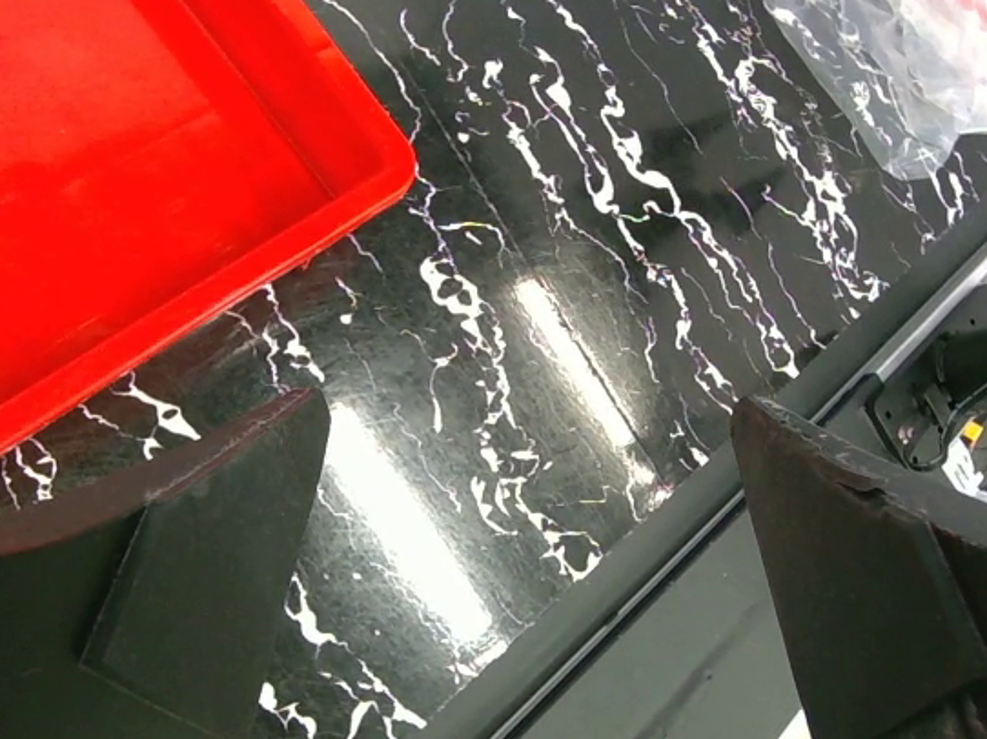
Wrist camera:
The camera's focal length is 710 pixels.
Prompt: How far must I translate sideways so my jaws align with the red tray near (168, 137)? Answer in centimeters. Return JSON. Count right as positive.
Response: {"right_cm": -18.9}

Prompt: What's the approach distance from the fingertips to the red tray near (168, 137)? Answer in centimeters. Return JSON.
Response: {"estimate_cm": 22.1}

